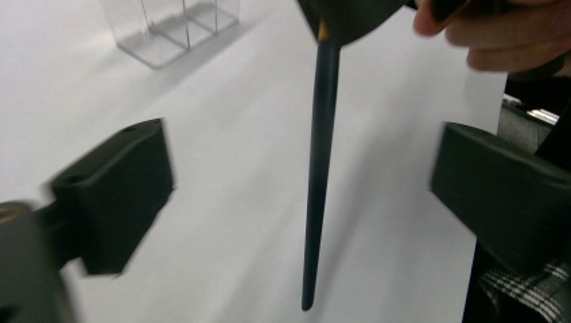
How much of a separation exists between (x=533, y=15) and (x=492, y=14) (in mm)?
18

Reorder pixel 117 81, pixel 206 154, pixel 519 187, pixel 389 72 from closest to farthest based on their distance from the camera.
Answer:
pixel 519 187 → pixel 206 154 → pixel 117 81 → pixel 389 72

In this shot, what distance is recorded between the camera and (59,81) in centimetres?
25.0

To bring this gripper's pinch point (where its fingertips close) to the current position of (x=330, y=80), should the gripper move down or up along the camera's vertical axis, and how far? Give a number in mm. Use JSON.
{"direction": "up", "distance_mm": 17}

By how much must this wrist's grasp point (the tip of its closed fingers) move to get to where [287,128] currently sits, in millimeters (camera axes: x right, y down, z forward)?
(-3, -25, 150)

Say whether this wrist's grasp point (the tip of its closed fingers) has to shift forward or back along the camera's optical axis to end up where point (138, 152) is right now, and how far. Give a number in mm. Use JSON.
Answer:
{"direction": "back", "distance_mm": 34}

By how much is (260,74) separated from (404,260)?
0.211 metres

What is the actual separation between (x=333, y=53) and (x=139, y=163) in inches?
2.35

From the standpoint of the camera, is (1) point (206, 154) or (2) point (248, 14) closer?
(1) point (206, 154)

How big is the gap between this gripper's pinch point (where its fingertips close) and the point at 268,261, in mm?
108

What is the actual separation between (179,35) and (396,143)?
0.225 m

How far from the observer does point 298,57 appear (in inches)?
12.61

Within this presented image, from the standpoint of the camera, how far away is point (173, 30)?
0.262 m

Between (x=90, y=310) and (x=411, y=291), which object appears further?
(x=411, y=291)

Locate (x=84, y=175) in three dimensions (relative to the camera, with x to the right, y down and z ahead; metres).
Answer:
(-0.042, 0.003, 0.061)

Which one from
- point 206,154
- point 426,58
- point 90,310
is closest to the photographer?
point 90,310

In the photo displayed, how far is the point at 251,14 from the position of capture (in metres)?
0.356

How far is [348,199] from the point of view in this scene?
22.4 cm

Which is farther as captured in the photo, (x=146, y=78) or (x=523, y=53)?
(x=146, y=78)

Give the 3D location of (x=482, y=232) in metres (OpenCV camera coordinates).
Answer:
(0.052, 0.019, 0.077)

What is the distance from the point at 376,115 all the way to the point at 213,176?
0.547 feet

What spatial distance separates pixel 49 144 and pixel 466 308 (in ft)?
1.037

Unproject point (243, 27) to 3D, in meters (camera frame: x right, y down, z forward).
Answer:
(-0.049, -0.155, 0.337)

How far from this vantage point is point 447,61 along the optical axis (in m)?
0.360

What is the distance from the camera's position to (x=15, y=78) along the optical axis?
24.4 centimetres

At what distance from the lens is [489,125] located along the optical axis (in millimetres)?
299

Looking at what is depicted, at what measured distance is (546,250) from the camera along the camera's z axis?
6.3 centimetres
